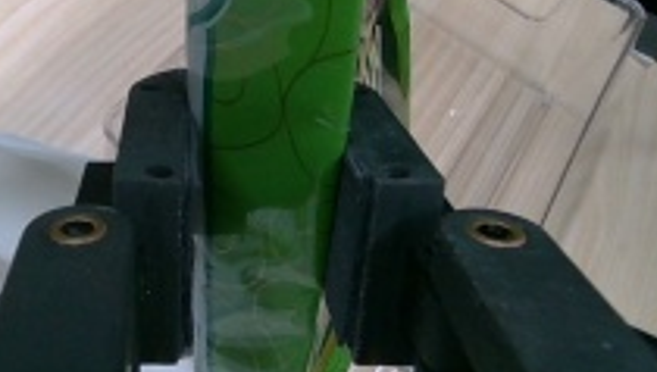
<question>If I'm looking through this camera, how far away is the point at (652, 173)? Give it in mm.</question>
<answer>440 mm</answer>
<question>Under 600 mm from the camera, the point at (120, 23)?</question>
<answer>yes</answer>
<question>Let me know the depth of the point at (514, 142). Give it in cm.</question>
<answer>41.3 cm</answer>
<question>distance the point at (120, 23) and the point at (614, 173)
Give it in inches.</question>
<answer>11.7 in</answer>
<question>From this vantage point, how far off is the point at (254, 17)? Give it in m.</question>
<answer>0.079 m</answer>
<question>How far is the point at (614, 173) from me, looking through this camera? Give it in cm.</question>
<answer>42.9 cm</answer>
